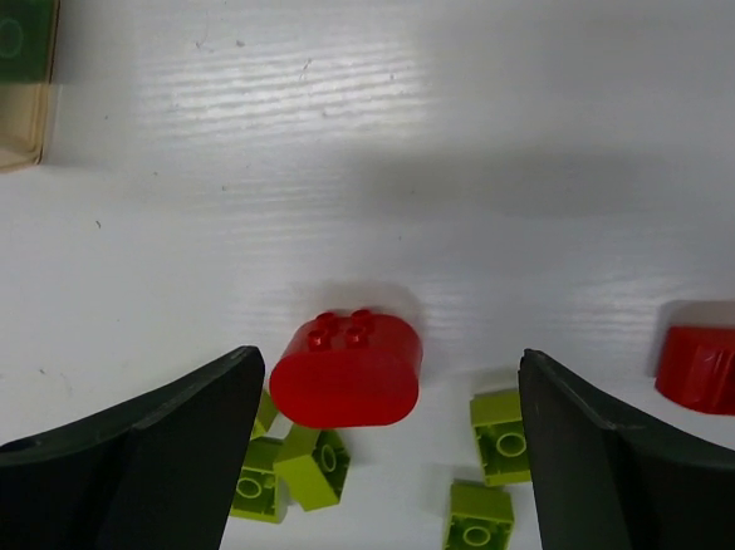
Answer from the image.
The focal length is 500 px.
If this photo is mirrored horizontally, which side of the dark green brick at pixel x=23, y=24 will the red rounded lego at pixel x=347, y=369 be on, left or right? left
To help someone find the red rounded lego at pixel x=347, y=369, should I tell them to look right of the dark green brick at pixel x=23, y=24 in the image? yes
